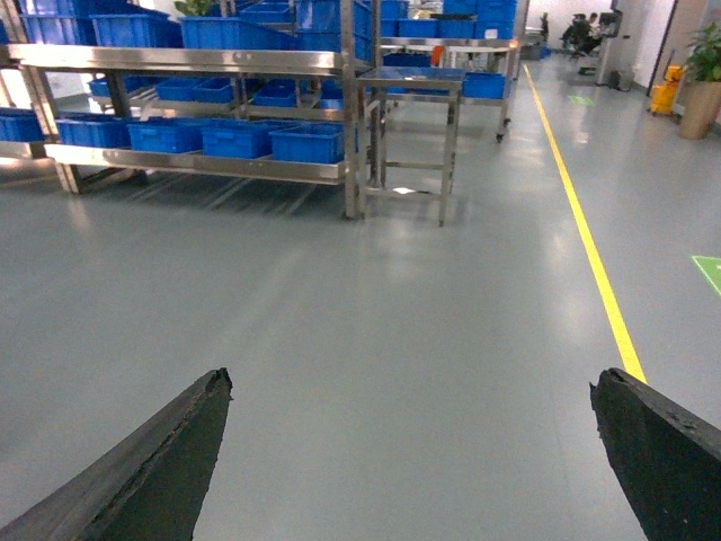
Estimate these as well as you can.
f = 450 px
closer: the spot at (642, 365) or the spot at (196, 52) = The spot at (642, 365)
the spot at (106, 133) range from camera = 8.6 feet
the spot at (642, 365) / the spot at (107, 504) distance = 6.0 feet
